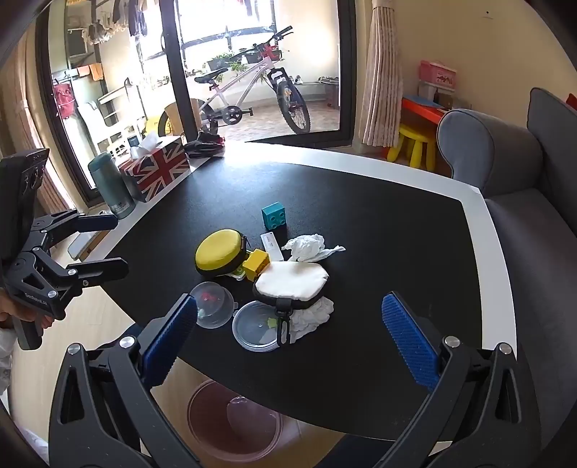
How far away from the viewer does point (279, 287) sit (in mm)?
240

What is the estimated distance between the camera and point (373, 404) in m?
0.163

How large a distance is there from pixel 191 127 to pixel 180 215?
111.6 cm

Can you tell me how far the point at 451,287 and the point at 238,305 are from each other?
0.292 meters

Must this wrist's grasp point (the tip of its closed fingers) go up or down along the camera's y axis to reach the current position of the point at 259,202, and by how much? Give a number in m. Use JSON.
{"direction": "up", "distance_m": 0.093}

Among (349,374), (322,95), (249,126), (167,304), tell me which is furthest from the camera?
(322,95)

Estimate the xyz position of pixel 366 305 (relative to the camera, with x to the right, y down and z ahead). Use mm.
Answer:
(95, 87, 247)

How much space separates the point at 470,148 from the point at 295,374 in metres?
0.630

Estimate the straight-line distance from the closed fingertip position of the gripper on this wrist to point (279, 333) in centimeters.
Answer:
9.6

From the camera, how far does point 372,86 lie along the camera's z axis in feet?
3.321

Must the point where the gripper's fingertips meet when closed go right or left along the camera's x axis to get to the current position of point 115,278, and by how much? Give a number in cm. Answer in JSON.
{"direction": "left", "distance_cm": 13.8}

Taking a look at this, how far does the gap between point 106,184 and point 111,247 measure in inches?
5.51

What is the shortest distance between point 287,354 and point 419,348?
17.6 cm

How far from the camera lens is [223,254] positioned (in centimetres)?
27.0

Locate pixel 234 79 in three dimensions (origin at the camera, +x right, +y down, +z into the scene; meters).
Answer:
(-0.400, -1.139, 1.324)

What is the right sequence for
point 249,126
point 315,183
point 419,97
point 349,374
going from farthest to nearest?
point 249,126 > point 419,97 > point 315,183 > point 349,374

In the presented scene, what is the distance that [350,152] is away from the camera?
1.474 meters

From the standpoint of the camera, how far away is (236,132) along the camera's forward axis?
5.113 feet

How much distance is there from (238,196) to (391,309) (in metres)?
0.375

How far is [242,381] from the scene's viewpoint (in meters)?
0.194

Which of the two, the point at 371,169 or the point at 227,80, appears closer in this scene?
the point at 371,169

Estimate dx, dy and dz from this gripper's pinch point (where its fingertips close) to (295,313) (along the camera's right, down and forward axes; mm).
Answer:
(6, 47, 91)

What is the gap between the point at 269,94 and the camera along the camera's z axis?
1478mm

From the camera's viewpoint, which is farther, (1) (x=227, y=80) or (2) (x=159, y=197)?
(1) (x=227, y=80)

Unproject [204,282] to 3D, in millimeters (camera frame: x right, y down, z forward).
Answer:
(-106, 62, 261)

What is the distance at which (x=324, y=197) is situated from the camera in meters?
0.400
